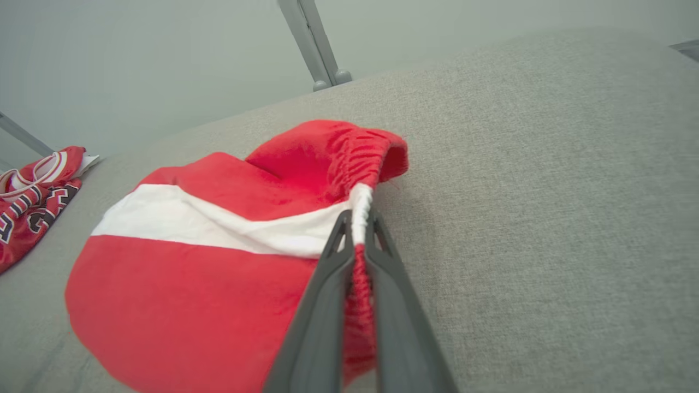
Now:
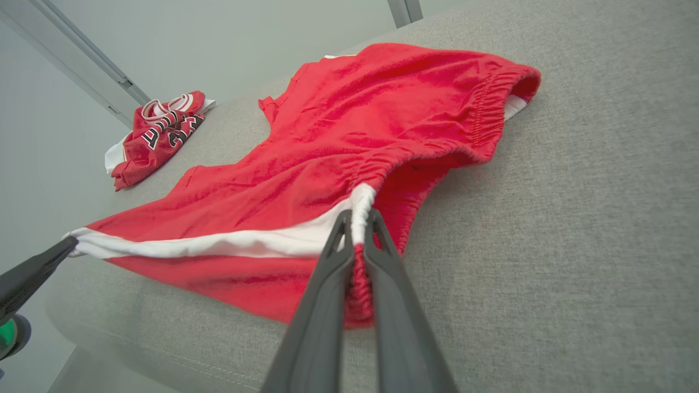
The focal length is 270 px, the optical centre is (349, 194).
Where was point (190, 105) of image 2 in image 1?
[62, 169]
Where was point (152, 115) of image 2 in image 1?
[9, 190]
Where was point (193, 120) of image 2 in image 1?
[64, 193]
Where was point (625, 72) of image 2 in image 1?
[480, 251]
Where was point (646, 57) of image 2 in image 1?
[501, 231]
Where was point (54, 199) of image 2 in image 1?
out of view
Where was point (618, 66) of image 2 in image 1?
[475, 240]
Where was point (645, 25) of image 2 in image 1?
[505, 183]
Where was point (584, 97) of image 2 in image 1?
[441, 281]
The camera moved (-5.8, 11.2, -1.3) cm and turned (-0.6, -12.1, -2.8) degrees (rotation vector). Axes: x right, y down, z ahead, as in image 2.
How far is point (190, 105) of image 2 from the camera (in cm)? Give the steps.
Same point in image 1: (62, 169)
Lens distortion: too large to triangulate
Estimated depth ≈ 53.0 cm
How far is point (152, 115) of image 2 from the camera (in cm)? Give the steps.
Same point in image 1: (9, 190)
Lens distortion: too large to triangulate
Estimated depth ≈ 49.4 cm
